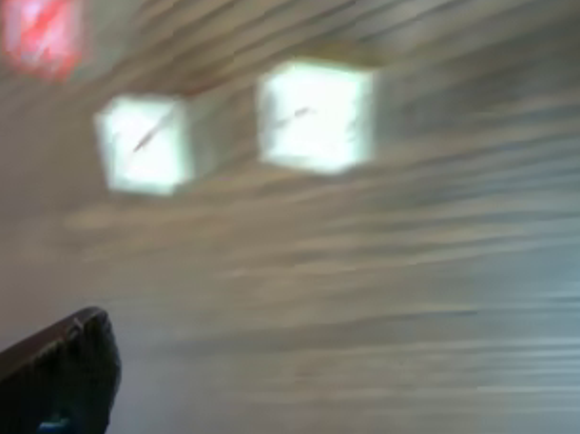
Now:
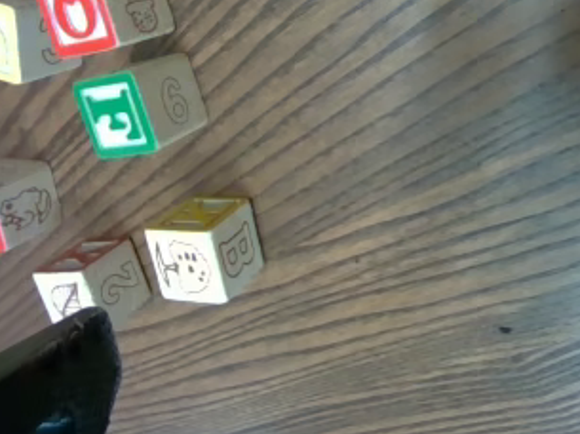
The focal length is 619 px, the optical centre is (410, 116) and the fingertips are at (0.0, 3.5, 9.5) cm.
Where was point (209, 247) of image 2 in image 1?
[346, 101]
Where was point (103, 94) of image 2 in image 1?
out of view
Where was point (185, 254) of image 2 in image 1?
[306, 108]
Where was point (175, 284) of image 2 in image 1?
[281, 145]
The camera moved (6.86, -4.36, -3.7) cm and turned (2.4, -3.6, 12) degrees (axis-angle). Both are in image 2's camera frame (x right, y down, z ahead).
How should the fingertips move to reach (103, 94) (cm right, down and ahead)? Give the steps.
Same point in image 1: out of view, so can't triangulate
Depth ≈ 21.6 cm
Right of the camera = (x − centre x) × depth / focal length = (103 − 410) × 21.6 / 619 = -10.7 cm
Down from the camera = (y − centre y) × depth / focal length = (94 − 116) × 21.6 / 619 = -0.8 cm
Offset = (right, down, depth) − fingertips = (-10.7, -0.8, 21.6) − (0.0, 3.5, 9.5) = (-10.7, -4.3, 12.1) cm
Between the fingers? no
